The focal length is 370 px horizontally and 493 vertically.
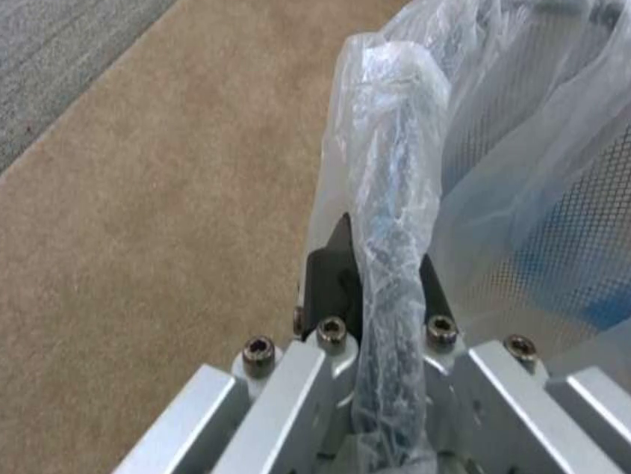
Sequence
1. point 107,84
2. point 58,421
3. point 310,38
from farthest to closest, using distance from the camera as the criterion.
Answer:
point 310,38 → point 107,84 → point 58,421

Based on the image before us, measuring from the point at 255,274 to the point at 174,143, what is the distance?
215 millimetres

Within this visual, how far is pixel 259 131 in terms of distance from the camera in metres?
0.66

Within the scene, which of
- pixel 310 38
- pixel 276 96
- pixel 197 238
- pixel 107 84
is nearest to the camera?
pixel 197 238

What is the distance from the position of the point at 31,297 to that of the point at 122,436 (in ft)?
0.54

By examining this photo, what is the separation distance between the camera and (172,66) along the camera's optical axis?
67.7 centimetres

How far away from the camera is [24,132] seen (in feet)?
1.72

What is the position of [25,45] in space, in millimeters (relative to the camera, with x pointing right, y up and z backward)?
(-461, 228, -598)

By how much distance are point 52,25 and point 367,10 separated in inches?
30.20

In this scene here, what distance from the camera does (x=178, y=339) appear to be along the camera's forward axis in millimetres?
448

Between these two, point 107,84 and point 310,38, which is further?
point 310,38

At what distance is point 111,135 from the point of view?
1.844 ft

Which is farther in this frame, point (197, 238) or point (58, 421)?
point (197, 238)

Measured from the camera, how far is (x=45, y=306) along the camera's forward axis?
16.61 inches

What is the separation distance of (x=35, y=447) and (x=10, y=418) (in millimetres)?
34

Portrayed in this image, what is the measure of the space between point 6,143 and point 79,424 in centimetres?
32.4

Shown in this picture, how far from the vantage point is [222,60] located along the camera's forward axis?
72.8cm

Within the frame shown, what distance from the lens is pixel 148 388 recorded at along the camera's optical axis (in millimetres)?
412

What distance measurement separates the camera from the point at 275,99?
0.72 metres

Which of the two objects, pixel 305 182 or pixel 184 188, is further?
pixel 305 182

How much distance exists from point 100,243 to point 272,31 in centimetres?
53.8

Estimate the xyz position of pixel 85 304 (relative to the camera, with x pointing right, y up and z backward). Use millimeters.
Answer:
(-270, -60, -436)

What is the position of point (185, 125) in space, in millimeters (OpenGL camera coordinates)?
(-215, 138, -615)
